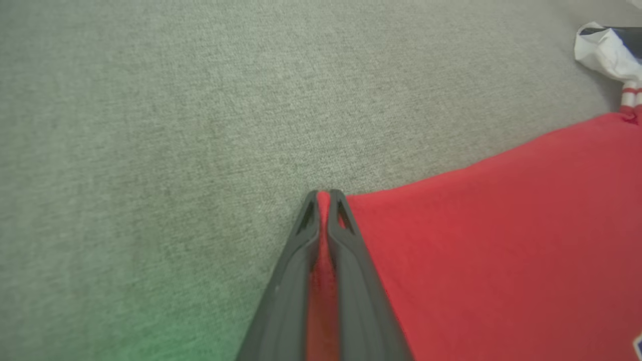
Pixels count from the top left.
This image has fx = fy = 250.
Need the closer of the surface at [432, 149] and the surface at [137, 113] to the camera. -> the surface at [137, 113]
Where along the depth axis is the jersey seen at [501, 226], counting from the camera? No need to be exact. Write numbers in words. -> eleven centimetres
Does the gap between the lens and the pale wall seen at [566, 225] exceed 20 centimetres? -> pale wall not visible
